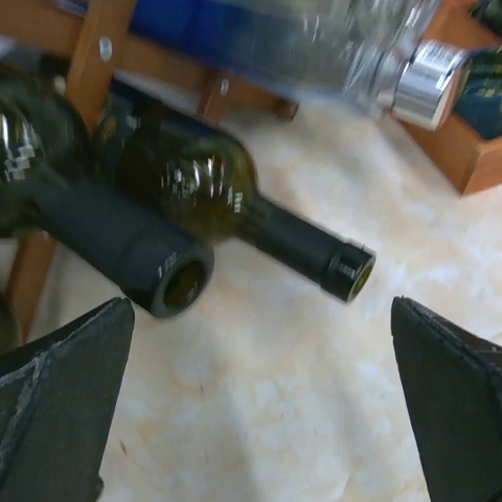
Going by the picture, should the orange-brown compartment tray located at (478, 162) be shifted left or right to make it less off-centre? left
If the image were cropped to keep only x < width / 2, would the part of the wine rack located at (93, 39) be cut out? no
